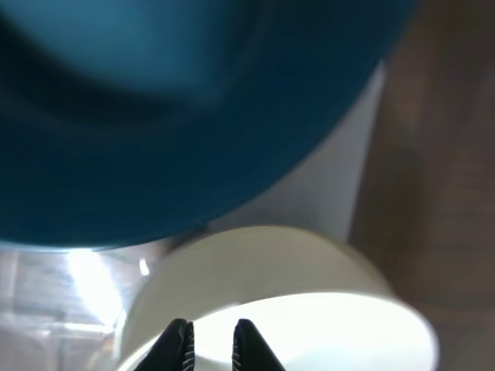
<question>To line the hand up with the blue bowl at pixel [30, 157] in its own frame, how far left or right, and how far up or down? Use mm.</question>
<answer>Left: 59 mm, up: 35 mm.</answer>
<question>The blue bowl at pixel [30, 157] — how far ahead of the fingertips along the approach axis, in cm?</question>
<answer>Approximately 5.0 cm.</answer>
